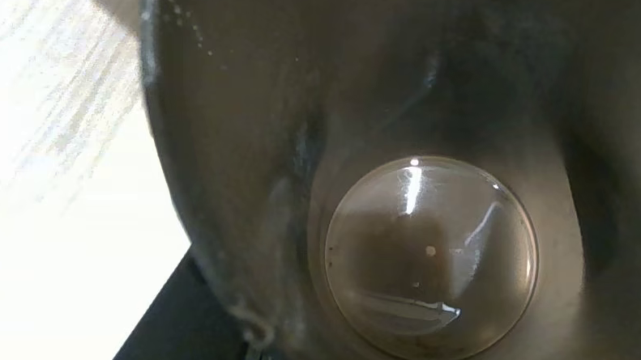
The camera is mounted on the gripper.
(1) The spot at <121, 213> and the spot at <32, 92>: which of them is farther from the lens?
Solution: spot at <121, 213>
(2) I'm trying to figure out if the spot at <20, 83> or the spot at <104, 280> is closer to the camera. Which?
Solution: spot at <20, 83>
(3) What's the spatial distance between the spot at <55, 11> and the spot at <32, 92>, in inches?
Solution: 1.0
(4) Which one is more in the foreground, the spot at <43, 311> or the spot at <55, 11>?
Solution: spot at <55, 11>
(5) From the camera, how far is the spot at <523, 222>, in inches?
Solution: 6.2
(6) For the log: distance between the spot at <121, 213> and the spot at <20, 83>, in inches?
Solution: 2.5
